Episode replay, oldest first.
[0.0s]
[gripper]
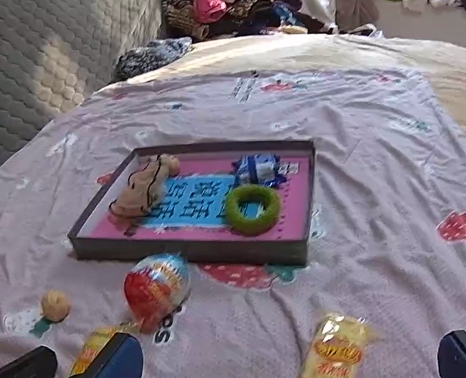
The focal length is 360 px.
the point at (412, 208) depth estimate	0.40 m
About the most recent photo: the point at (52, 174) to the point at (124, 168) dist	0.20 m
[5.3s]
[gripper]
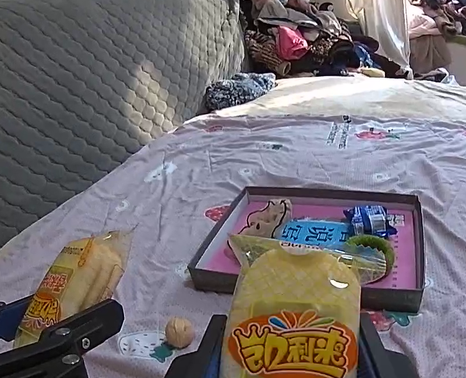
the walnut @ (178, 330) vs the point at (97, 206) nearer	The walnut @ (178, 330)
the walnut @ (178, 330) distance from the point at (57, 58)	0.81 m
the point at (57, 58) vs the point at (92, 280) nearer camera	The point at (92, 280)
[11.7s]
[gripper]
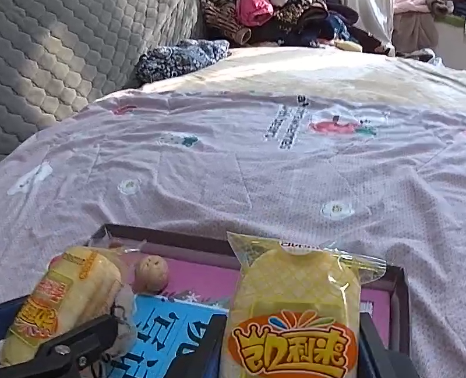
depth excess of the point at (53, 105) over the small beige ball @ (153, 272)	0.54 m
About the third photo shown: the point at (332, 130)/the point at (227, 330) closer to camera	The point at (227, 330)
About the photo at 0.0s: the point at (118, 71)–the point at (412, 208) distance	1.28 m
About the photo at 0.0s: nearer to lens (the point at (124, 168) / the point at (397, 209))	The point at (397, 209)
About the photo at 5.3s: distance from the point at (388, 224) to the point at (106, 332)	0.43 m
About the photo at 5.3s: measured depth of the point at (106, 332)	0.16 m
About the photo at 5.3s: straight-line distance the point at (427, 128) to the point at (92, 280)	0.94 m
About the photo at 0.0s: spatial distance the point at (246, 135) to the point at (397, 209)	0.31 m
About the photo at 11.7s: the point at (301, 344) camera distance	0.09 m
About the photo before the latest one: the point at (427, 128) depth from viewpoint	0.86 m
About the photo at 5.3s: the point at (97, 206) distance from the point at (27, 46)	0.48 m
